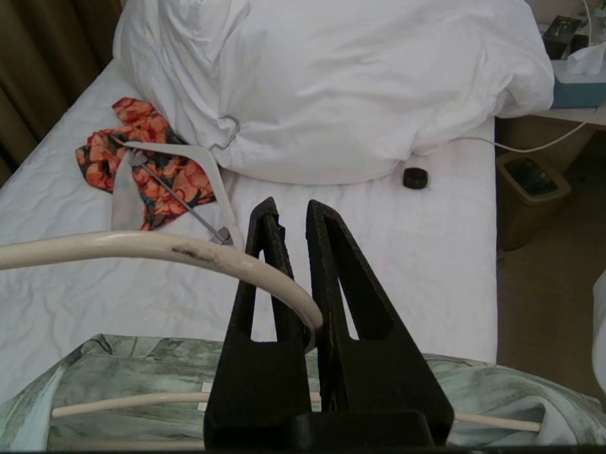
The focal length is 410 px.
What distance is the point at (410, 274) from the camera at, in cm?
85.7
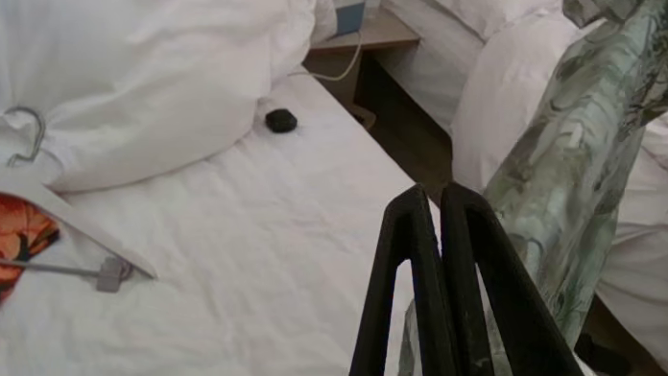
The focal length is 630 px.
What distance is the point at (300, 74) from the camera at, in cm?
142.7
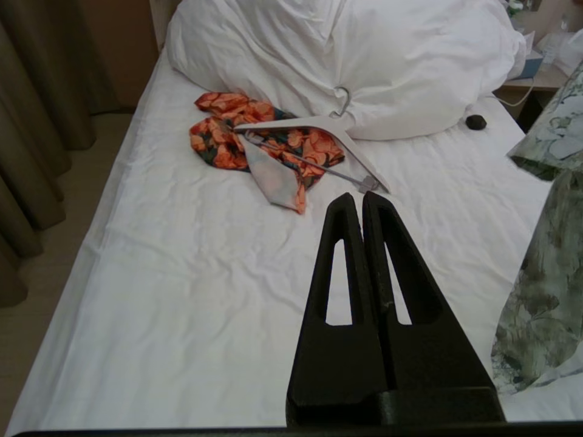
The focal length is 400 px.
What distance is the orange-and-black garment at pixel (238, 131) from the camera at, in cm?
104.9
